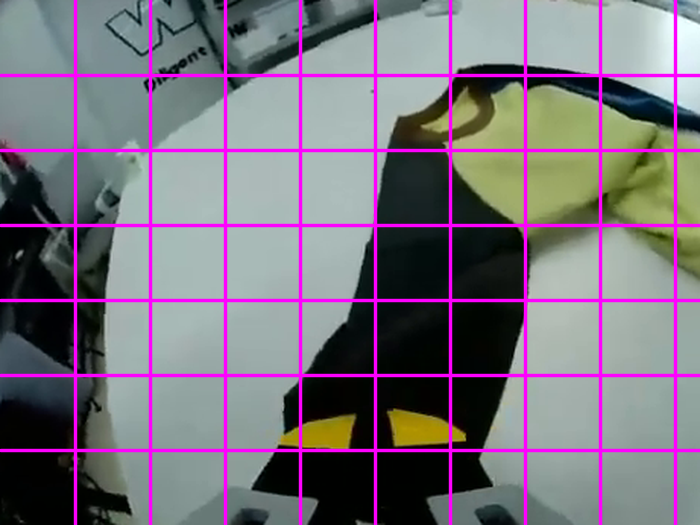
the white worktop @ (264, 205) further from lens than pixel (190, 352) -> Yes.
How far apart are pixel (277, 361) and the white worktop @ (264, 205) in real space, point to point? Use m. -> Looks like 0.180m.
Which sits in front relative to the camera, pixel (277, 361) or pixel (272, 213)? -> Pretty sure it's pixel (277, 361).
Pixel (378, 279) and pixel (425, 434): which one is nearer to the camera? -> That's pixel (425, 434).
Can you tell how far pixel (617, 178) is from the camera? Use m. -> Maybe 0.161m.
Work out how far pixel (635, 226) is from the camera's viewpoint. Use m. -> Looks like 0.158m.
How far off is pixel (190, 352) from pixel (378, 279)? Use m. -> 0.168m or so.
